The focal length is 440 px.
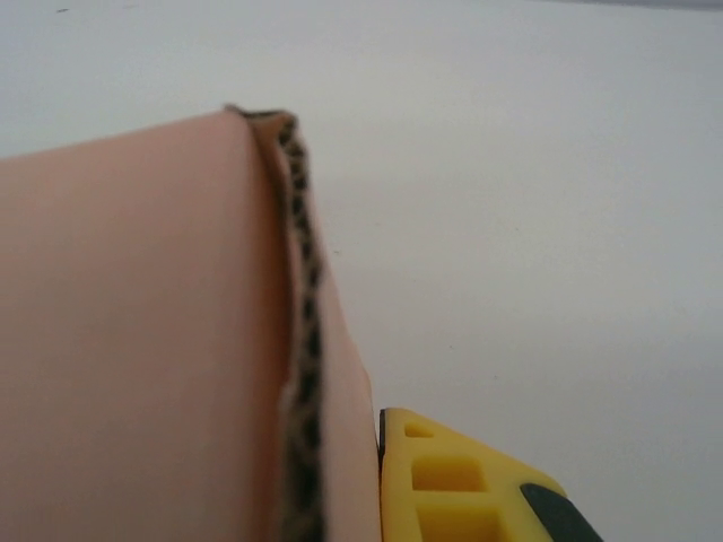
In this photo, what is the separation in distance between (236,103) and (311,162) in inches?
2.66

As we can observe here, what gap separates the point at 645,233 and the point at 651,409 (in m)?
0.101

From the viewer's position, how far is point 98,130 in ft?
0.837

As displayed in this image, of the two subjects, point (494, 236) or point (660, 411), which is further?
point (494, 236)

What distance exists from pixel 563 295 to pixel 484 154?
9.8cm

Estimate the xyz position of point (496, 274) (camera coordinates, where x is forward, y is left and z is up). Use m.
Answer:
(0.224, -0.067, -0.002)

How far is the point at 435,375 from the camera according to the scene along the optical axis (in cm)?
19.6

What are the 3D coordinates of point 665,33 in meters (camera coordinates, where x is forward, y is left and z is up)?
(0.347, -0.240, 0.189)

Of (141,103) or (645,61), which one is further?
(645,61)

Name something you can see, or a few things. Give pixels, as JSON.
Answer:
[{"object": "card wall", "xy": [136, 339]}]

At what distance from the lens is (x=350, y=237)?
229 mm

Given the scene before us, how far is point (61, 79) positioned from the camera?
27.5 centimetres

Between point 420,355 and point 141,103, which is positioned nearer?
point 420,355

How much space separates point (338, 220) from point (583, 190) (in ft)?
0.478

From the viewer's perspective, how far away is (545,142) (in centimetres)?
27.5

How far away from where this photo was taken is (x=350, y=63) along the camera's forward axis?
0.989ft

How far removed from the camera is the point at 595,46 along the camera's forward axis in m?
0.332

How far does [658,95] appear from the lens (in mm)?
308
